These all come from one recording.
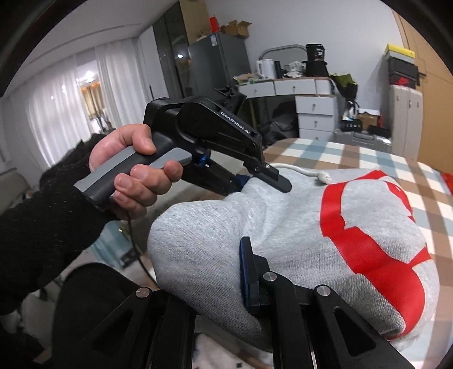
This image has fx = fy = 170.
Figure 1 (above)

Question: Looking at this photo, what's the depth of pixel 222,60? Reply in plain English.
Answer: I'd say 1.43m.

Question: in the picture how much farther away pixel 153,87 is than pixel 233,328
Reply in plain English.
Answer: Something like 2.31m.

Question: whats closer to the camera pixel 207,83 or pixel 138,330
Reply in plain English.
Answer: The nearer one is pixel 138,330.

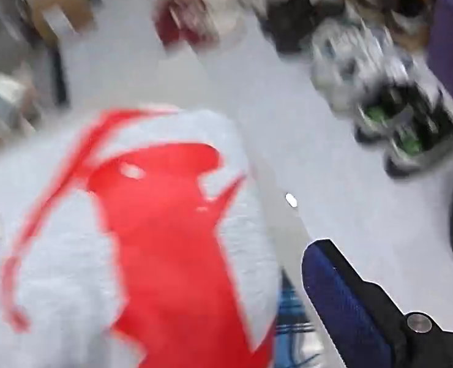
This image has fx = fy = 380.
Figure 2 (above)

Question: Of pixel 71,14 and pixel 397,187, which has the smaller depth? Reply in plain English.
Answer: It looks like pixel 397,187 is nearer.

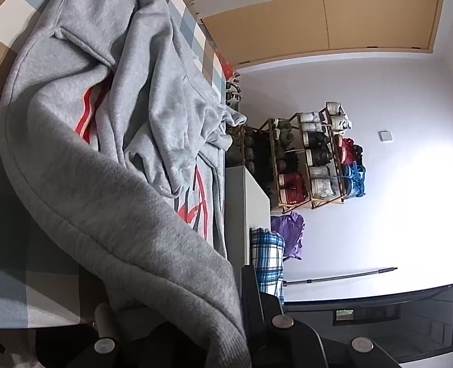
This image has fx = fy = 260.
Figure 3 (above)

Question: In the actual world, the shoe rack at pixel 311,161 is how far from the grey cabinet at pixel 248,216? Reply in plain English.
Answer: 1.07m

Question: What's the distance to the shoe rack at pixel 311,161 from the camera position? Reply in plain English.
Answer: Close to 1.54m.

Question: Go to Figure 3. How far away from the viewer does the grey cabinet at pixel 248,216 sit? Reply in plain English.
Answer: Maybe 0.61m.

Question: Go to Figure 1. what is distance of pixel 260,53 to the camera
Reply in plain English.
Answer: 1.49m or so.

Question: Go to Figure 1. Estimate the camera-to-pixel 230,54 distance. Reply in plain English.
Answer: Around 1.43m.

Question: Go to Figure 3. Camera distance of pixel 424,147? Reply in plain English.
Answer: About 1.48m.

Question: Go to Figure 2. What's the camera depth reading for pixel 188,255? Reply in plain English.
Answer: Pixel 188,255 sits about 0.17m away.

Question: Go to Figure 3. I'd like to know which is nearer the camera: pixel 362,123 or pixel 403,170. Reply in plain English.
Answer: Looks like pixel 403,170.

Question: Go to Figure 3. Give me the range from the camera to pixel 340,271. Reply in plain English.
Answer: I'd estimate 1.41m.

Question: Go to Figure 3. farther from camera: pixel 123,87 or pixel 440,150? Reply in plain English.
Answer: Pixel 440,150 is the farther one.

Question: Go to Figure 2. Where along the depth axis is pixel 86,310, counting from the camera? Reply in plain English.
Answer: It's roughly 0.16m from the lens.

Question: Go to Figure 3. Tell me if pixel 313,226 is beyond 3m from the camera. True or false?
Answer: false

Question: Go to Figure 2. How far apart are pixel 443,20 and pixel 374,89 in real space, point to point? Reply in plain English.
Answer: 0.23m or so.

